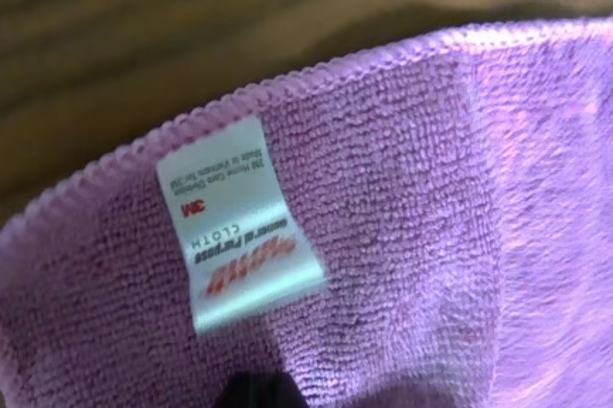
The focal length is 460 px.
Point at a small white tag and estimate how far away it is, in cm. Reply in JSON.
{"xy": [252, 265], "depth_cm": 9.2}
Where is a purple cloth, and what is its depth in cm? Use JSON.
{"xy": [489, 148], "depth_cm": 10.1}
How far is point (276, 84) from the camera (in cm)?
8.4
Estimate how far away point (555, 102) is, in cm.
10.4
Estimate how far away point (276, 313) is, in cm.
9.5
